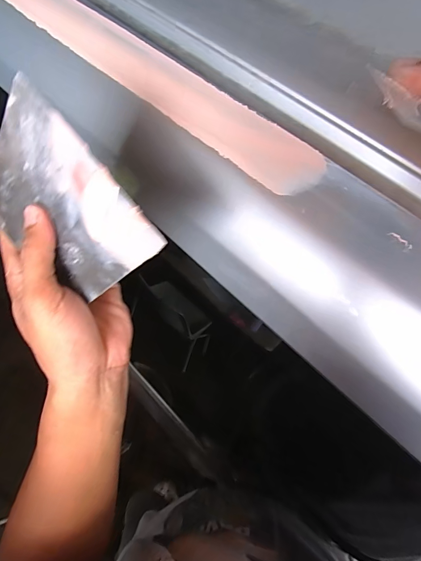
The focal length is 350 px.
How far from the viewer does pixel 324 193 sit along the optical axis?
0.294m

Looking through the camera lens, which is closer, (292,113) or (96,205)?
(96,205)

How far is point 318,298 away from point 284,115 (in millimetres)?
191

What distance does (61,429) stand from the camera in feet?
0.840

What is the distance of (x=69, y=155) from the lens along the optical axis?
0.222 metres

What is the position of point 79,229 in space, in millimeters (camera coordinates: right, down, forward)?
(-89, -35, 234)

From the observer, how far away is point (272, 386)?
2.030 ft

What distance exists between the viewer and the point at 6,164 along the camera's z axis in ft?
0.799

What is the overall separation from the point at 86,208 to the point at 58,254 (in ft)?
0.141

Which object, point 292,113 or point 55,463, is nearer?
point 55,463

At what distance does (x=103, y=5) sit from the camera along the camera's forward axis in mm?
443

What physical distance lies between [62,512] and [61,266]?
0.684 feet

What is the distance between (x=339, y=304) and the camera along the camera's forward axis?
288 millimetres

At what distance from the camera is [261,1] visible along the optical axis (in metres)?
0.434

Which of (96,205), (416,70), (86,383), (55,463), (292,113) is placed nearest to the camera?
(416,70)

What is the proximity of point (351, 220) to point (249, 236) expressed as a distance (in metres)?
0.083

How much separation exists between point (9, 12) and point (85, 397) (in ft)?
1.575

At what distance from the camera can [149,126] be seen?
0.345m

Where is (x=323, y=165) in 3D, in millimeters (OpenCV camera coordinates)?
(97, -99, 309)

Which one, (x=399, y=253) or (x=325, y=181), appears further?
(x=325, y=181)

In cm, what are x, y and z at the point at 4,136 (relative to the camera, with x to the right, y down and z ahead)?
(-14.4, -10.1, 24.0)

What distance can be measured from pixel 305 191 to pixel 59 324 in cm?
21.7

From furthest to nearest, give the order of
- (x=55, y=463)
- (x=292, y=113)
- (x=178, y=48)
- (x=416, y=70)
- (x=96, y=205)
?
(x=178, y=48) → (x=292, y=113) → (x=55, y=463) → (x=96, y=205) → (x=416, y=70)
